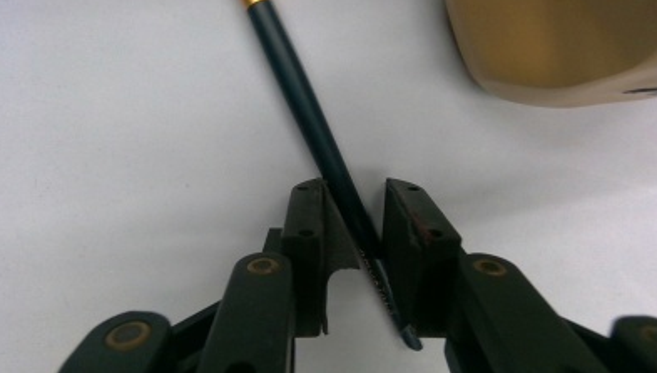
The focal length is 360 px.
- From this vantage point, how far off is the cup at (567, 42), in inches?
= 2.7
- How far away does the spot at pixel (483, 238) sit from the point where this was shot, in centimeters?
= 11.0
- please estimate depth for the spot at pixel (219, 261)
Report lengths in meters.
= 0.105
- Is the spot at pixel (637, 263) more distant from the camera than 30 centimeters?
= no
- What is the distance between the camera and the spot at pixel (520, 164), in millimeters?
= 108
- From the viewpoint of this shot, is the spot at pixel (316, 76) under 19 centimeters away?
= yes
